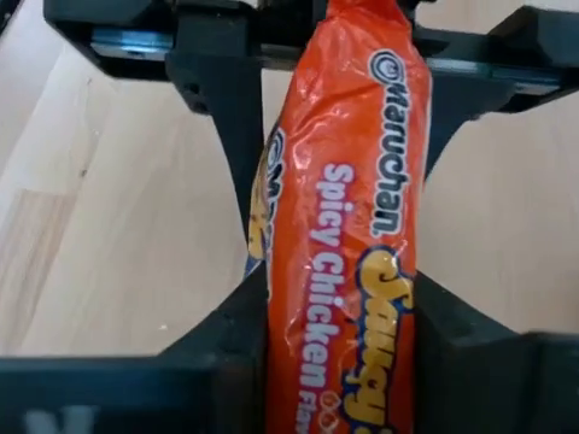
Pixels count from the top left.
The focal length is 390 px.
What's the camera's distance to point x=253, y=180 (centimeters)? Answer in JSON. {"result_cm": 12.1}
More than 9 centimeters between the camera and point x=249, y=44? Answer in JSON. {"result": true}
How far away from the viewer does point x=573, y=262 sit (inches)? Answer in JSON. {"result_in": 8.5}
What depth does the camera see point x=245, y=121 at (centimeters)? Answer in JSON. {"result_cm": 12.5}
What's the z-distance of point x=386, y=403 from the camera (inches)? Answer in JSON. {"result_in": 2.7}
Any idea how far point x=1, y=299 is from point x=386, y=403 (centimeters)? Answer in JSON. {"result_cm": 20.3}
